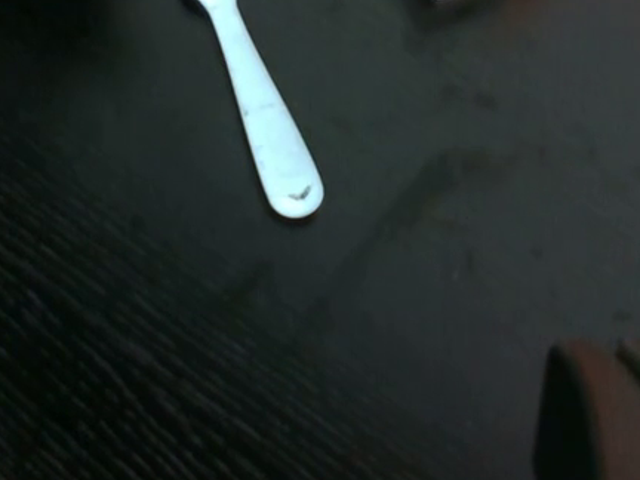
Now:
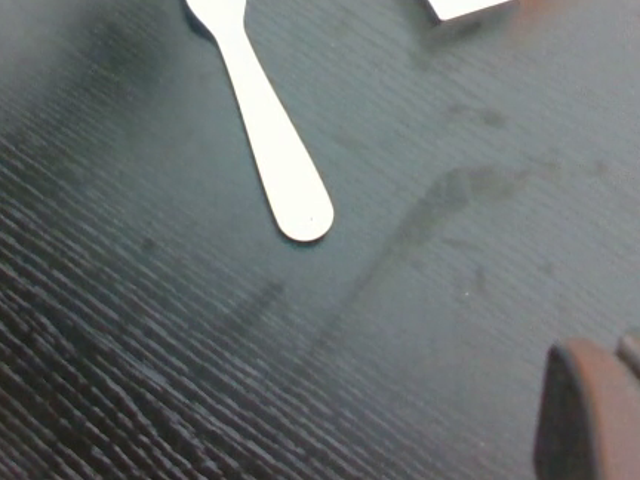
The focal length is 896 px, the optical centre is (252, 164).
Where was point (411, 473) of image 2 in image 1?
[396, 452]
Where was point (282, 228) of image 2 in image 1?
[272, 206]
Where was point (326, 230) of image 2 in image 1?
[316, 208]
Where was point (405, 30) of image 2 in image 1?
[399, 10]
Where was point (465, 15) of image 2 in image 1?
out of view
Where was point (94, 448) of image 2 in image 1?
on the gripper
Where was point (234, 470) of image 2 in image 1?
[220, 446]
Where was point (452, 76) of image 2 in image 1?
[445, 57]
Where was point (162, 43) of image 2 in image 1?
[154, 19]
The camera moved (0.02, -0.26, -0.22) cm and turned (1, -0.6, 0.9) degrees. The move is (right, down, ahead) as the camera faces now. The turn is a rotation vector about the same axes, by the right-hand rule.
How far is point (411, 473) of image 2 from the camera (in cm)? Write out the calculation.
Match in image 1: (396, 452)
Lens distortion: small
Corrected for the turn = (396, 452) rotated by (-1, 0.6, -0.9) degrees = (411, 467)
Disparity in y = 467 - 473 = -6 px, too small to triangulate
Depth ≈ 31.5 cm
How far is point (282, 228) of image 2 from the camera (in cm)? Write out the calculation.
Match in image 1: (272, 206)
Lens distortion: small
Corrected for the turn = (272, 206) rotated by (-1, 0.6, -0.9) degrees = (282, 221)
Disparity in y = 221 - 228 = -7 px, too small to triangulate
Depth ≈ 35.1 cm
